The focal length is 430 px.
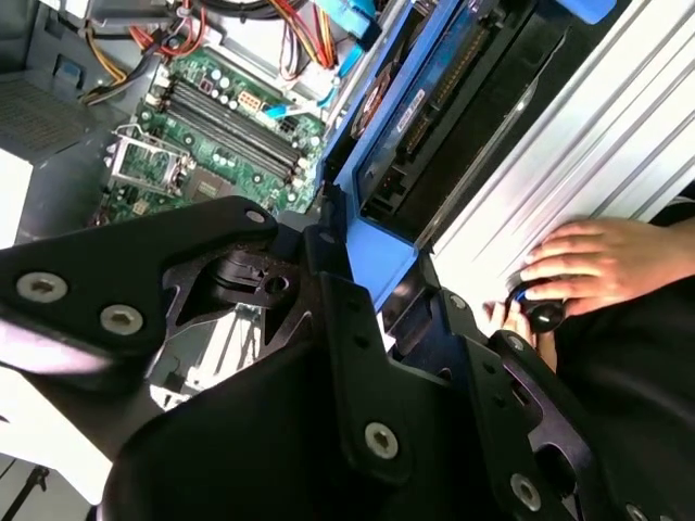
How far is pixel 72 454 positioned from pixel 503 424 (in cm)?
7.2

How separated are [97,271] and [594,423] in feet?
0.362

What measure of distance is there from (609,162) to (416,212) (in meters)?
0.396

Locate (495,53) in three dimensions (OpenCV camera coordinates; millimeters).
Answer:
(43, -59, 122)

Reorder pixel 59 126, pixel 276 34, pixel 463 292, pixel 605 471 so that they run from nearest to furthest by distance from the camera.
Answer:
1. pixel 605 471
2. pixel 59 126
3. pixel 276 34
4. pixel 463 292

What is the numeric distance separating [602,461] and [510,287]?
45.1 cm

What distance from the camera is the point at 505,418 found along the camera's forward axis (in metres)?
0.082

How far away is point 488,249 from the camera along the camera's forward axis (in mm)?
493

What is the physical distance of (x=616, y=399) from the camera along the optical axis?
529mm

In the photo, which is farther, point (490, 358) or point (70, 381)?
point (490, 358)

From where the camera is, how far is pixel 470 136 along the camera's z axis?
13.2 centimetres

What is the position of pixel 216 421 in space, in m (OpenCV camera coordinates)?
(-0.019, 0.024, 0.063)

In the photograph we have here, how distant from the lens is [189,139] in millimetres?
413

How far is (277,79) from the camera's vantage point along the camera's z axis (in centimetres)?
39.0

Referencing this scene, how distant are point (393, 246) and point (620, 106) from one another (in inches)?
15.64

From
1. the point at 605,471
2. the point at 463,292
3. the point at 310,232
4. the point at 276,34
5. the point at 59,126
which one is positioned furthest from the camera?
the point at 463,292

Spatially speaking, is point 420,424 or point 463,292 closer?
point 420,424

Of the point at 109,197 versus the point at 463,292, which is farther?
the point at 463,292

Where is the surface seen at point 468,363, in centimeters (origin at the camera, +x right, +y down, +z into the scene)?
(2.7, 2.3, 9.4)

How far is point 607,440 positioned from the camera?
0.315 feet

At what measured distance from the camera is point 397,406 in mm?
73

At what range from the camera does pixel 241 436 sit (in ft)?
0.206
